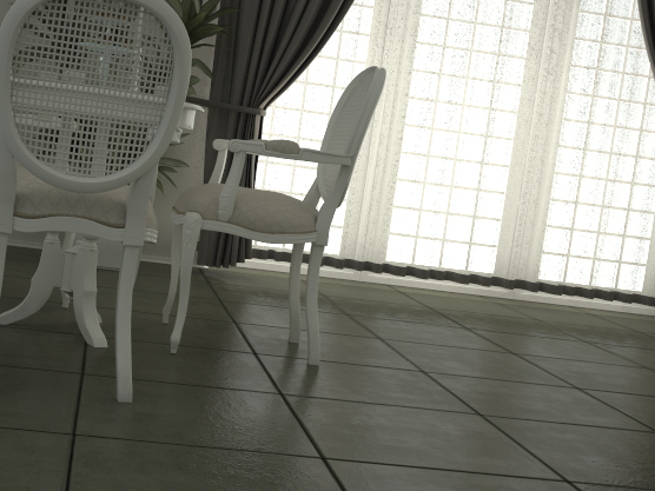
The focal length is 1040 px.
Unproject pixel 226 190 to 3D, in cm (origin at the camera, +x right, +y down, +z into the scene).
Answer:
(-33, -18, 341)

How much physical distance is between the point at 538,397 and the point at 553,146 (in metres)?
2.99

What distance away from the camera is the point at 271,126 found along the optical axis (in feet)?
19.6

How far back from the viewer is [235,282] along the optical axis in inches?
220

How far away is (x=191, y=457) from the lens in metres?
2.32

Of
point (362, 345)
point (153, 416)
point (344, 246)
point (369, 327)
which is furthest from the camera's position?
point (344, 246)

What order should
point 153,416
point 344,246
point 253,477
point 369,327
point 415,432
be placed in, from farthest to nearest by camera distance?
point 344,246 > point 369,327 > point 415,432 > point 153,416 > point 253,477

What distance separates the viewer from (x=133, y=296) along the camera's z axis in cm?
456

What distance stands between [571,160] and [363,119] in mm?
3110

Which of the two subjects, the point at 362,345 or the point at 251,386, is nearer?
the point at 251,386

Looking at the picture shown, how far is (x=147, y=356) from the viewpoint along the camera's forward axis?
10.9ft

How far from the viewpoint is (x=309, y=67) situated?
19.7ft

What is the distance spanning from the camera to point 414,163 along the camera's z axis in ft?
20.1

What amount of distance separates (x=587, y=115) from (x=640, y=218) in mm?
708

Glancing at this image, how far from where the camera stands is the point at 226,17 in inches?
226

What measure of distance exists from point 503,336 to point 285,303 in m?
1.04

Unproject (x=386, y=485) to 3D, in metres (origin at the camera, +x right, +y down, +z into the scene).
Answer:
(0.13, 0.53, 2.34)

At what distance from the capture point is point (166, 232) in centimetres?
597

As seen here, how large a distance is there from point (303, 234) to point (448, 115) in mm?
2833

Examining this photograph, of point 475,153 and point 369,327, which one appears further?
point 475,153

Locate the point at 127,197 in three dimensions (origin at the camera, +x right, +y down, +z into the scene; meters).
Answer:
(-0.52, -0.13, 2.68)

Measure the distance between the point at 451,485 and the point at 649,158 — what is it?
14.7 feet
